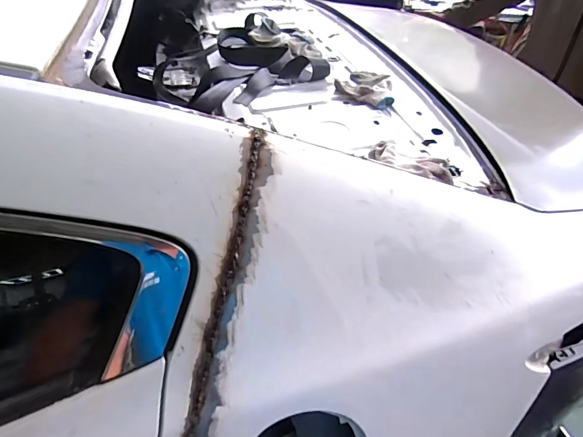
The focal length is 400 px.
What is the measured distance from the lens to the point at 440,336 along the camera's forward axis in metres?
0.532

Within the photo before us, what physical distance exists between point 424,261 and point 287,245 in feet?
0.641

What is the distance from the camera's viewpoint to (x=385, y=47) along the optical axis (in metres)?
1.076

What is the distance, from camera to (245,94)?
86.5 cm

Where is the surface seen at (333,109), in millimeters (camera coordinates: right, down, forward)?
(88, -225, 819)

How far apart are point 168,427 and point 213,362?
0.083 meters

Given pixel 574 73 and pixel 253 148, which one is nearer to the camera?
pixel 253 148

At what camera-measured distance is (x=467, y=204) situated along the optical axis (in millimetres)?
571

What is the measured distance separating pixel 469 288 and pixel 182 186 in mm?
399

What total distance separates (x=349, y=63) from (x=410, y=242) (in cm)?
67.5

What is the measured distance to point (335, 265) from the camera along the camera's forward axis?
1.544ft

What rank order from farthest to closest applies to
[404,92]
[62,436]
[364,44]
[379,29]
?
[379,29] > [364,44] > [404,92] > [62,436]

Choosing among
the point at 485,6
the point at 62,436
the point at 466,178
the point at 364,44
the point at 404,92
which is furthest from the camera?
the point at 485,6

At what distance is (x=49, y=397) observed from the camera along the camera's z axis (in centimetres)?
41.1

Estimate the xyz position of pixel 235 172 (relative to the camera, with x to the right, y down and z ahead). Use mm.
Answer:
(-59, -48, 416)

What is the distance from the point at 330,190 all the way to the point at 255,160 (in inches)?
3.75

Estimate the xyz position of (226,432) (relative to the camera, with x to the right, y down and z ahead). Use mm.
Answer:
(-74, 242, 448)

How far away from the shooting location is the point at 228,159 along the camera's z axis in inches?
16.22

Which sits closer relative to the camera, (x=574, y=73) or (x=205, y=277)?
(x=205, y=277)

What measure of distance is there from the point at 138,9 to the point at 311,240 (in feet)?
4.118

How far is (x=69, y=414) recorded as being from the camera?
41.0 cm

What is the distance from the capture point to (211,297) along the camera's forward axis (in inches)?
16.97

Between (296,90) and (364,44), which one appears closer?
(296,90)
